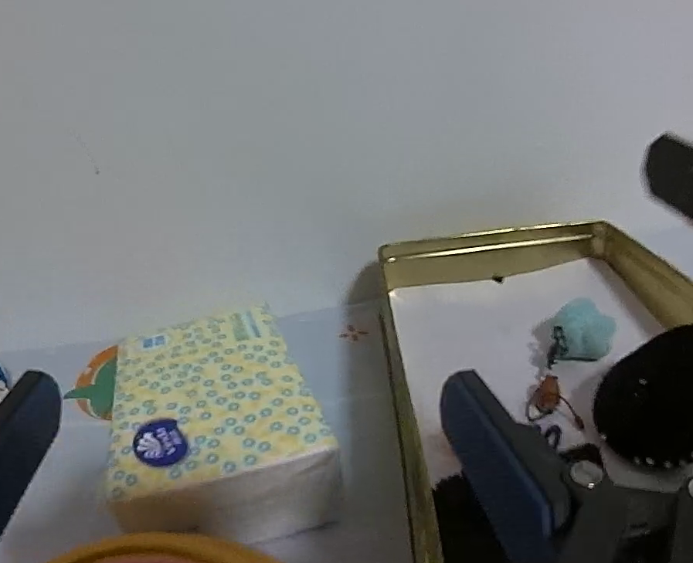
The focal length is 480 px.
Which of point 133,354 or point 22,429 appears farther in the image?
point 133,354

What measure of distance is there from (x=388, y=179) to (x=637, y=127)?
0.27 meters

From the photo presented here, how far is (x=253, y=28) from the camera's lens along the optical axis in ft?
0.91

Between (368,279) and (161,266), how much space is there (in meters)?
0.16

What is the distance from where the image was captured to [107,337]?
350mm

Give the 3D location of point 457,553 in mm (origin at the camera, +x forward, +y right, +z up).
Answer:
(159, 47, -104)

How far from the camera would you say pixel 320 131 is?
318mm

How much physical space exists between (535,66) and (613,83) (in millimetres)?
93

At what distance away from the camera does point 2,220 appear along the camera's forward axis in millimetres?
288

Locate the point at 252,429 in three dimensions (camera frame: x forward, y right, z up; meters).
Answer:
(0.186, -0.037, -0.061)

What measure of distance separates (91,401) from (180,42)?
250 mm

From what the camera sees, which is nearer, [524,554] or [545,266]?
[524,554]

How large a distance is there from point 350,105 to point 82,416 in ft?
0.91

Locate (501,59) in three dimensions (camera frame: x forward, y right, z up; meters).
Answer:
(0.323, 0.125, 0.162)

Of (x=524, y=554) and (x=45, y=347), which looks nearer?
(x=524, y=554)

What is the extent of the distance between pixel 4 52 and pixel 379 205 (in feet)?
0.98

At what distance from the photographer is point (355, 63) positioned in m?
0.30

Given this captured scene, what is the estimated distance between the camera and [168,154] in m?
0.30

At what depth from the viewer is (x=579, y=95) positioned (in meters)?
0.35

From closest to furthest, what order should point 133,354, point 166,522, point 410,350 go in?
point 166,522 < point 133,354 < point 410,350

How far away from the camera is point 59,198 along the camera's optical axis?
0.29 meters

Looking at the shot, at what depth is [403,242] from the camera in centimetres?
36.3

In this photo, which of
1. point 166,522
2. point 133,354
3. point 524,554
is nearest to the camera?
point 524,554
